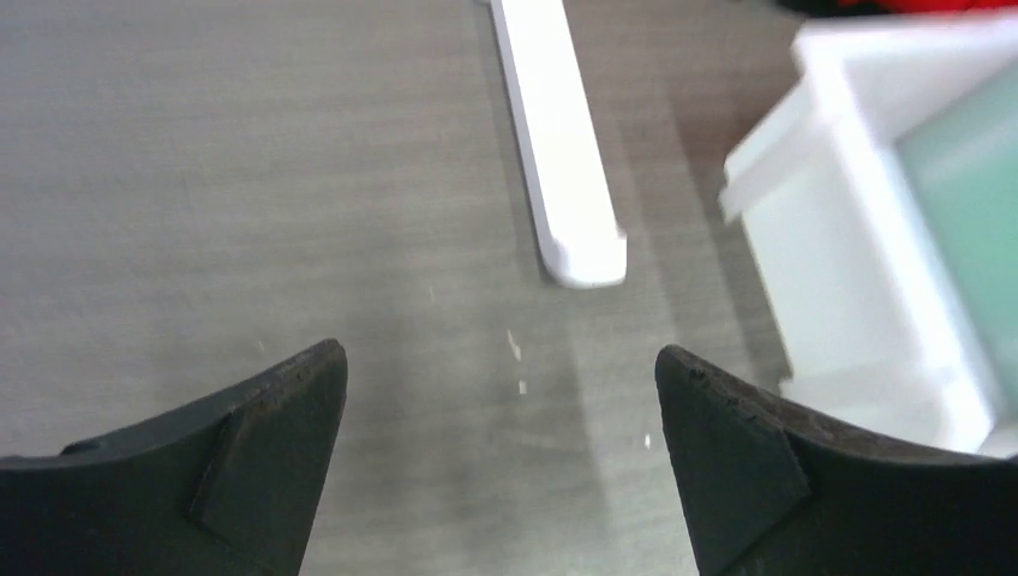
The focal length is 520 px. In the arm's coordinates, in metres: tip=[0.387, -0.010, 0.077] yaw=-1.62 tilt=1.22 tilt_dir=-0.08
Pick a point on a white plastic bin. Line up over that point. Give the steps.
White plastic bin: at (888, 360)
Where the gripper would land: (485, 390)
Gap right in the picture ≈ 0.130 m
Gap up in the picture ≈ 0.002 m
Picture right, in the arm's axes = (cos(yaw), sin(yaw)) = (cos(-1.62), sin(-1.62)) = (-0.049, -0.999)
Picture up, in the arm's axes = (-sin(yaw), cos(yaw)) = (0.999, -0.049)
Move = gap right × picture right + gap up × picture up = 0.130 × (-0.049, -0.999) + 0.002 × (0.999, -0.049) = (-0.004, -0.130) m
New position = tip + move = (0.387, -0.010) + (-0.004, -0.130) = (0.383, -0.140) m
Distance to move = √((-0.004)² + (-0.130)²) = 0.130 m
Lined up before moving (within 0.02 m)? 0.130 ≥ 0.02, so no
